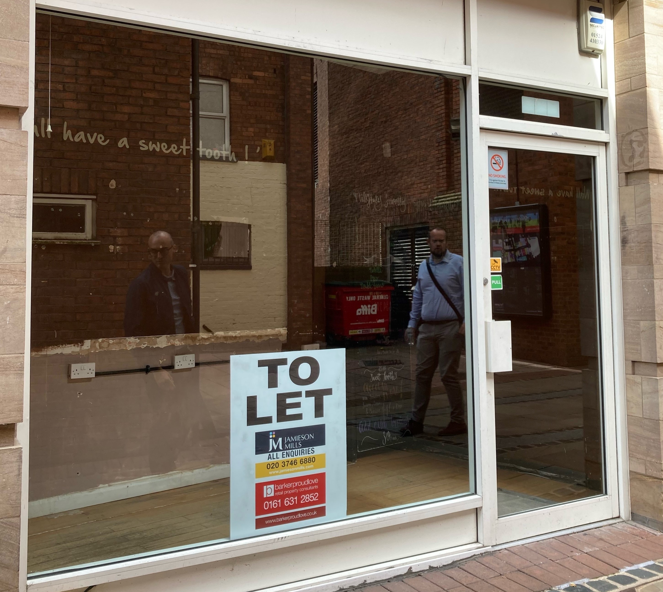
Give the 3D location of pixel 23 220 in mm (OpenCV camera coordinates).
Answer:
(-1300, -319, 2775)

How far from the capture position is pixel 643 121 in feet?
14.8

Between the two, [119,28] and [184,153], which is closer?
[119,28]

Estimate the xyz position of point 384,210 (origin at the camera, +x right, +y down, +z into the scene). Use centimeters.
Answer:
(39, -63, 486)

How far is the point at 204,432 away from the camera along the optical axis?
463 centimetres

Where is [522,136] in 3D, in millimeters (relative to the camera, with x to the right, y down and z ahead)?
(1277, -1068, 4395)

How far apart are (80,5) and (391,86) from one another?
2.04 meters

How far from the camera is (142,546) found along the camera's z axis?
11.7ft

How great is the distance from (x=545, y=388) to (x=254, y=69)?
9.71 ft

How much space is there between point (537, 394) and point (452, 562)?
1.37 meters

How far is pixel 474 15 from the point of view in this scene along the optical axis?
4133 millimetres

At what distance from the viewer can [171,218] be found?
4457 millimetres

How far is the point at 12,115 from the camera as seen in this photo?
2.80 meters

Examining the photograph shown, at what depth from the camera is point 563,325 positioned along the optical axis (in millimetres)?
4664

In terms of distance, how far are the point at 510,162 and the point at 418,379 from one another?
5.48 ft

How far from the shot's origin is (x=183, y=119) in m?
4.46

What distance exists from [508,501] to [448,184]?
7.04 feet

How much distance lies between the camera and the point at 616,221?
4672mm

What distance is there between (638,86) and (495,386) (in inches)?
90.8

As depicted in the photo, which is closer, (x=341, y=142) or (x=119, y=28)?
(x=119, y=28)
